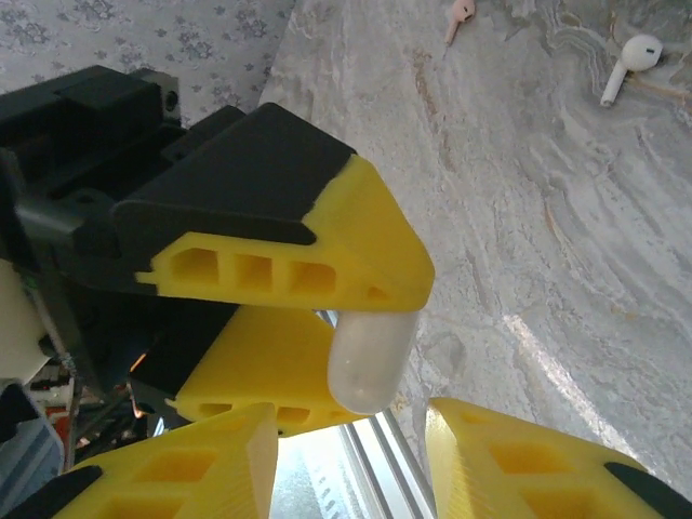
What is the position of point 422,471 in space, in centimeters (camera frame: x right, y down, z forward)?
(5.1, 14.6, 28.9)

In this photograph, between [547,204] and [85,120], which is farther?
[547,204]

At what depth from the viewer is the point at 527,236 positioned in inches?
9.66

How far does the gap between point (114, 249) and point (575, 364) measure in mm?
216

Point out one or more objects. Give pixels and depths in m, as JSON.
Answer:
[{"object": "charging case", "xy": [370, 362], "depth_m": 0.108}]

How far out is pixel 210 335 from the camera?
14.2 centimetres

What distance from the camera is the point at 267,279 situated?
9.5 cm

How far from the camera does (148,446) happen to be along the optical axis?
0.071 metres

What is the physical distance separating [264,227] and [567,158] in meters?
0.207

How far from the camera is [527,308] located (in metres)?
0.240

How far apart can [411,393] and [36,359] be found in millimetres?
239

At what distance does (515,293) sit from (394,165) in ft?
0.513

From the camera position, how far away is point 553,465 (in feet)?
0.222

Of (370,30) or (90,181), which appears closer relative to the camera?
(90,181)

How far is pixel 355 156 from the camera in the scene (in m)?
0.110

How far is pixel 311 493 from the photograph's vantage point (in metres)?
0.397

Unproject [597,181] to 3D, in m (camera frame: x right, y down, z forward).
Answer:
(0.129, -0.041, 0.216)

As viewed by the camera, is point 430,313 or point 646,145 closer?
point 646,145
